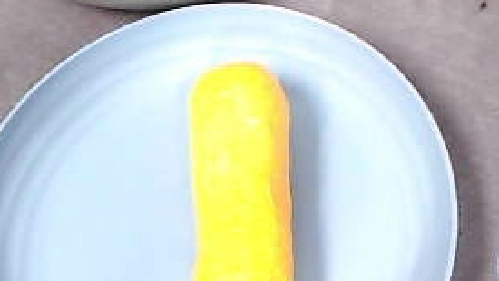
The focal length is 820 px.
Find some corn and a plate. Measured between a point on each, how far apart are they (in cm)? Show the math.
Corn: pixel (238, 106), depth ≈ 31.9 cm
Plate: pixel (73, 232), depth ≈ 34.7 cm
Difference across the image ≈ 8.8 cm
Depth difference = 34.7 - 31.9 = 2.8 cm
Distance = √(difference across the image² + depth difference²) = √(8.8² + 2.8²) = 9.2 cm
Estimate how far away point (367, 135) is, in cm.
33.7
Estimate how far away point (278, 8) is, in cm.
39.2
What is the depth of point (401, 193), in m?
0.320
